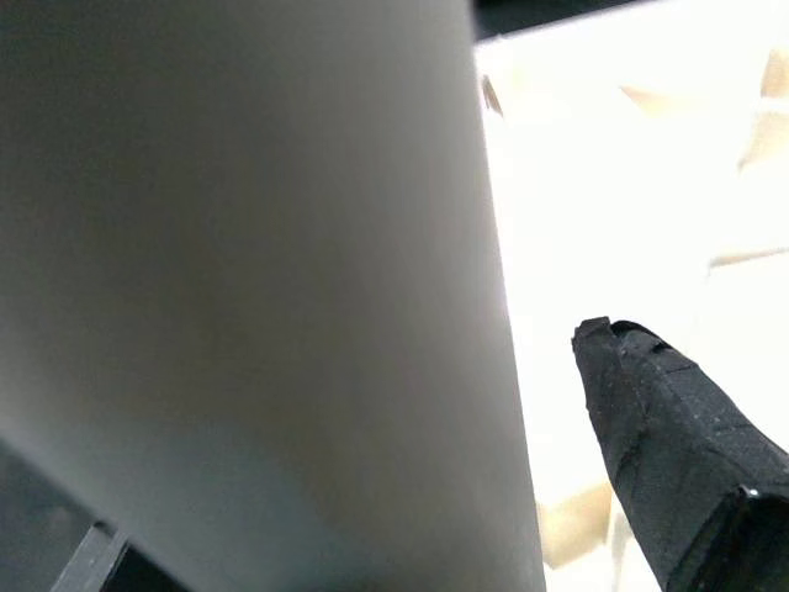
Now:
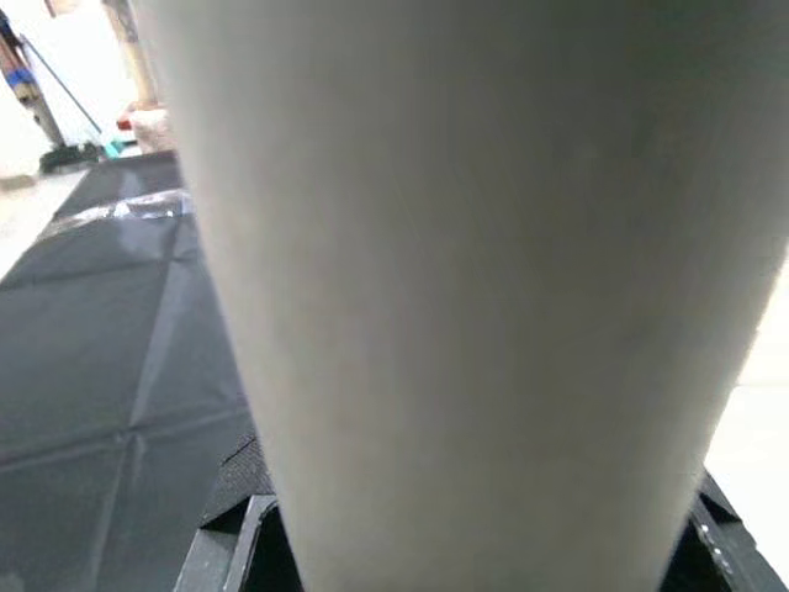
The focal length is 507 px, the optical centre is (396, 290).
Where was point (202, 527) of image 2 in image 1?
on the gripper
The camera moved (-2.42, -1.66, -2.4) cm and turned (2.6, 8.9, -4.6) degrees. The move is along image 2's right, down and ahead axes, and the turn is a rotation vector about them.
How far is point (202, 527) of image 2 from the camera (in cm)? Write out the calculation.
Match in image 1: it moves with the camera, so can't triangulate
Depth by eye ≈ 6.4 cm
